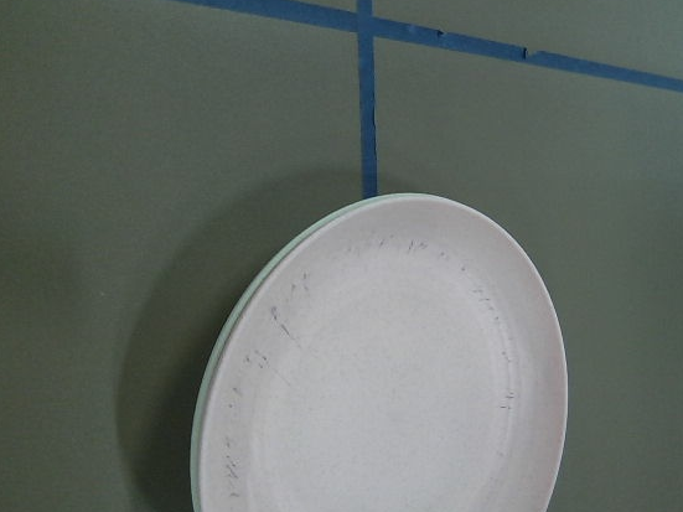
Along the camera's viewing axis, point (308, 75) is 27.9 cm out.
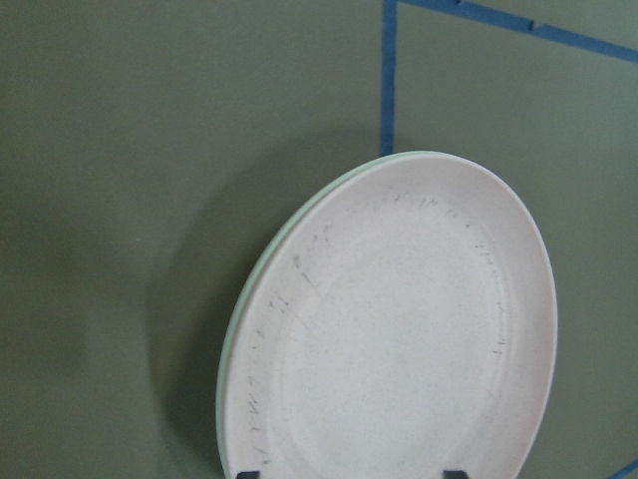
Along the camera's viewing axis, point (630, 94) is 38.1 cm out.
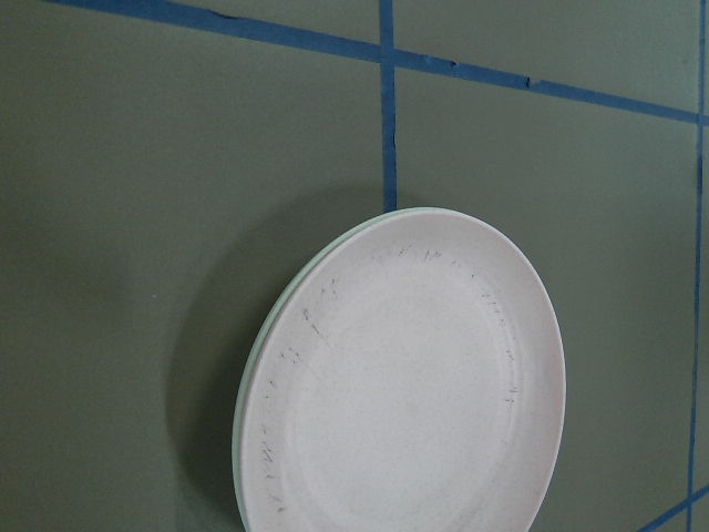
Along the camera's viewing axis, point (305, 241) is 27.1 cm out.
